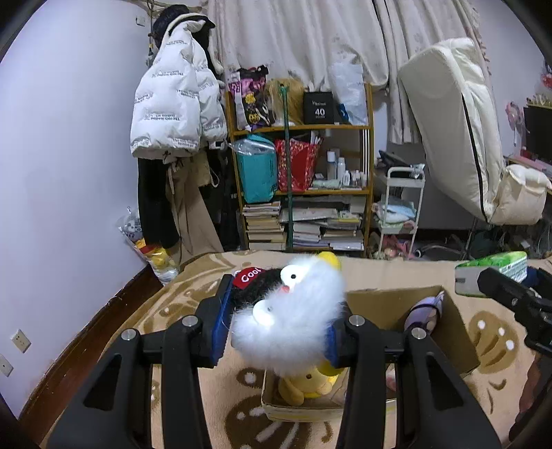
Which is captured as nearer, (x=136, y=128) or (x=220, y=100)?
(x=136, y=128)

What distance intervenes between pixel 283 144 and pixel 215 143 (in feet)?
1.056

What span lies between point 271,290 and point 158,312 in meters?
0.409

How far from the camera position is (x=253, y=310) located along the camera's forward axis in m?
0.082

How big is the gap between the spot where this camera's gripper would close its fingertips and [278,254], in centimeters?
43.5

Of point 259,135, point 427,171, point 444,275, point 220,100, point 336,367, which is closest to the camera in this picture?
point 336,367

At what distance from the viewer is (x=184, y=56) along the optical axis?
0.647 meters

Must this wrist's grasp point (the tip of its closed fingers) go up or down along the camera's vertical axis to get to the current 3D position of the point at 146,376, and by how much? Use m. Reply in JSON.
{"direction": "down", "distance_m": 0.019}

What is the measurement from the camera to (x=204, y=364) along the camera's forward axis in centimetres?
6.1

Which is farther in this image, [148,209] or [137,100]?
[148,209]

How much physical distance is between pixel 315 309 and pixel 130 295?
1.301 metres

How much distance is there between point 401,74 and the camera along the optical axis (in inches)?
29.06

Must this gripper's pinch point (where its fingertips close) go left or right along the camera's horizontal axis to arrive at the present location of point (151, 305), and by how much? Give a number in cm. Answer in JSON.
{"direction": "left", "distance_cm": 28.1}

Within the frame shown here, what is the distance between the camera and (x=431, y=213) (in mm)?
1187

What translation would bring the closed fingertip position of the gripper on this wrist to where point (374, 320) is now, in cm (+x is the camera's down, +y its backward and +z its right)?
(10.3, -13.1, 14.8)

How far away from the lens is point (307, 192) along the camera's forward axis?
1.039 metres

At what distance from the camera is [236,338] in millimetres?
81

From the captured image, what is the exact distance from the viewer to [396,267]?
0.454m

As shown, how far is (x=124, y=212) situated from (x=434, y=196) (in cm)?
191.6

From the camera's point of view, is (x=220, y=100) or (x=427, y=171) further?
(x=427, y=171)

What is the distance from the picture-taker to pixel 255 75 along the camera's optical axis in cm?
82.1

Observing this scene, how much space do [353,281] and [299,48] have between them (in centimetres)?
119.1

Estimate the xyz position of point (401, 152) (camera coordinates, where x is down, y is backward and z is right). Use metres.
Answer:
(-0.441, -1.061, 0.774)

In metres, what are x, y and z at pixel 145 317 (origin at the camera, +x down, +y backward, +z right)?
(0.197, -0.366, -0.274)

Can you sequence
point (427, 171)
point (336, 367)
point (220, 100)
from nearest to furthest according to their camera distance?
point (336, 367) → point (220, 100) → point (427, 171)

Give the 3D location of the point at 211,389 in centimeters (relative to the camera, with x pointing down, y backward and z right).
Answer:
(23.6, -23.0, -8.9)

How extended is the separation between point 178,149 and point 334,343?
0.823m
